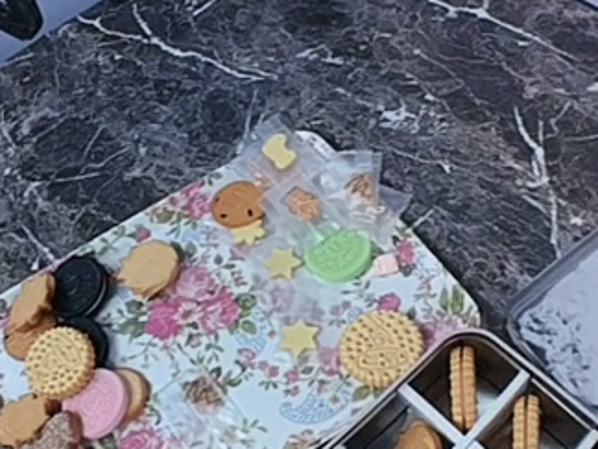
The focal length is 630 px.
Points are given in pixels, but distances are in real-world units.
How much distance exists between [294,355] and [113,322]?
0.126 m

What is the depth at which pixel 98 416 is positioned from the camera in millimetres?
347

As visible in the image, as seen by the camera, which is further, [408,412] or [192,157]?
[192,157]

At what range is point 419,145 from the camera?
461 millimetres

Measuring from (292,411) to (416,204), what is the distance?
167mm

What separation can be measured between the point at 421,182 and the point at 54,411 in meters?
0.290

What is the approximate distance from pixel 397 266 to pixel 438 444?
0.434ft

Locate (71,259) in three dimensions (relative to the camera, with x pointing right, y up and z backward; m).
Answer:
(-0.158, -0.023, -0.420)

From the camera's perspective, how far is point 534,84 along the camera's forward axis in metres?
0.485

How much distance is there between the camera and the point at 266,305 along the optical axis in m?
0.392

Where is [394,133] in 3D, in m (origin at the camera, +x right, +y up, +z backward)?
(0.072, 0.068, -0.472)

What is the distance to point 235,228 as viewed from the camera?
42.9 cm

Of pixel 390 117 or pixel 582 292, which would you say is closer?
pixel 582 292

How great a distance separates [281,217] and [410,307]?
0.343 feet

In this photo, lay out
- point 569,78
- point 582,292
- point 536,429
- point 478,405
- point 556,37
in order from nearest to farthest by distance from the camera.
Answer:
point 536,429 < point 478,405 < point 582,292 < point 569,78 < point 556,37

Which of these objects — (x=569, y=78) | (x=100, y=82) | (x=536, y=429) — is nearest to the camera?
(x=536, y=429)

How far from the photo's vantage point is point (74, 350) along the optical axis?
364 millimetres

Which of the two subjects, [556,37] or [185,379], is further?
[556,37]

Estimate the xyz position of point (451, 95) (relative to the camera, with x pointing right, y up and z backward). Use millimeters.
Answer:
(122, 103, -489)

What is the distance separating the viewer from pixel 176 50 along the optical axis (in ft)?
1.924

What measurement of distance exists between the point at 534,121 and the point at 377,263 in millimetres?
179

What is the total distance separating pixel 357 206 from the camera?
405mm

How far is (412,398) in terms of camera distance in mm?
294
